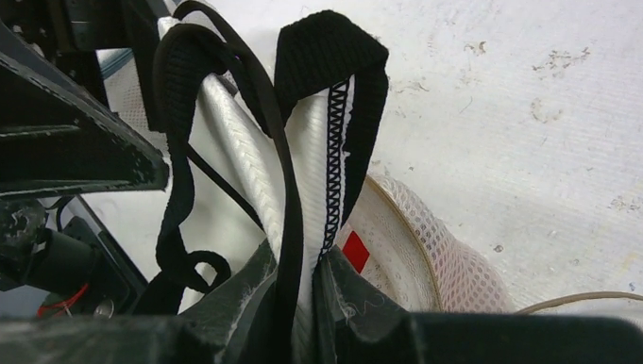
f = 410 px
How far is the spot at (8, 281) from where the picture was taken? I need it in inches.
14.9in.
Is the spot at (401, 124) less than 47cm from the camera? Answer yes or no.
Yes.
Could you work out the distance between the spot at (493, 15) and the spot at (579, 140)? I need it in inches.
6.1in.
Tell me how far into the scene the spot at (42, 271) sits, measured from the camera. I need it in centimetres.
40.5cm.
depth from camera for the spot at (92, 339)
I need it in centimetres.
3.1cm.
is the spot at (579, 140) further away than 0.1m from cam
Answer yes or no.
Yes.
